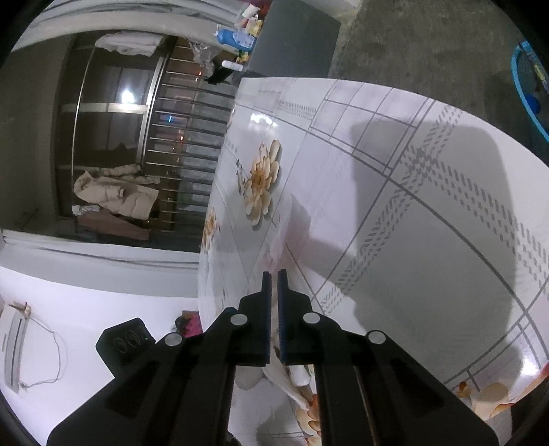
Operator: The spot at [133, 117] — depth?
Robot: 181.7 cm
Operator: Next: the spot at [408, 191] or the spot at [290, 117], which is closer to the camera?
Robot: The spot at [408, 191]
Operator: From this vantage point, how far off is the spot at [301, 165]?
Robot: 18.6 cm
Operator: What's the distance from my viewpoint to the spot at [322, 242]?
Robot: 15.2 cm
Operator: Give me the range from the camera to the spot at [148, 234].
Robot: 188.2 cm
Operator: Less than 100 cm between the lens and the spot at [197, 207]? Write 1 for yes and 0 for no.
Robot: 0
